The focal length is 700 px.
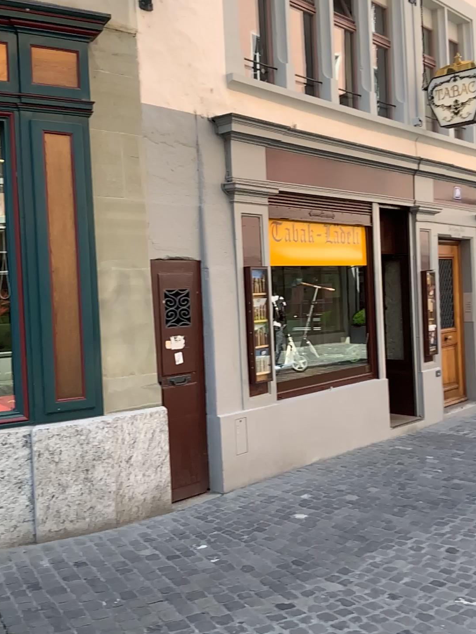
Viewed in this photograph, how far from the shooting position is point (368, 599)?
3.71 m

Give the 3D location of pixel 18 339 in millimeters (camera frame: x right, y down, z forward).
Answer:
(-1468, 147, 4675)

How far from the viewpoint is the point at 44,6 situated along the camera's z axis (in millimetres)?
4740

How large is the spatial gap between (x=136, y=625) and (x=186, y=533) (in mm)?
1264

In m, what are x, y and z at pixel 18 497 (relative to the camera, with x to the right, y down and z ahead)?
(-1.45, 1.19, 4.64)

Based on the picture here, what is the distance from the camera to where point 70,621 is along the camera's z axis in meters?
3.52

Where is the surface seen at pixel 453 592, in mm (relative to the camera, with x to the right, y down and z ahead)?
(1141, 1461, 3783)

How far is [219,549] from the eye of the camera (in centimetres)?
442

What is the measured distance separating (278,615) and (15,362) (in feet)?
7.81

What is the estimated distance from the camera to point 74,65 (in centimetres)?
492

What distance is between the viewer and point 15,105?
182 inches

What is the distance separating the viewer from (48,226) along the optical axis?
15.6ft

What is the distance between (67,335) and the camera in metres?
4.84

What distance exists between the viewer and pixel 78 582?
13.1 ft
